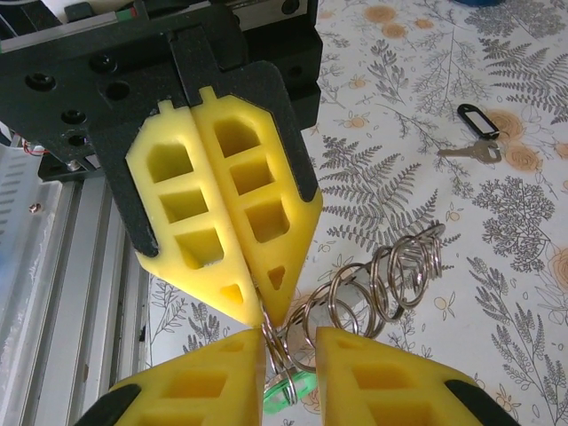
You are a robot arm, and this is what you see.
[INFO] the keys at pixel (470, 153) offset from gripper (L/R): Right 16 cm
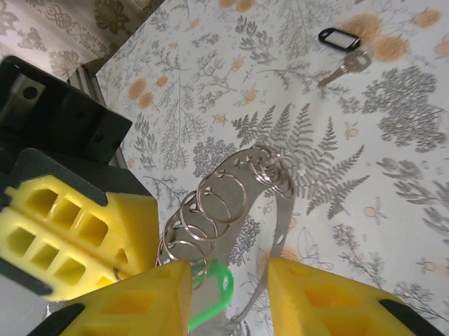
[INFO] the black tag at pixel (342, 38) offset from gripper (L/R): Right 12 cm
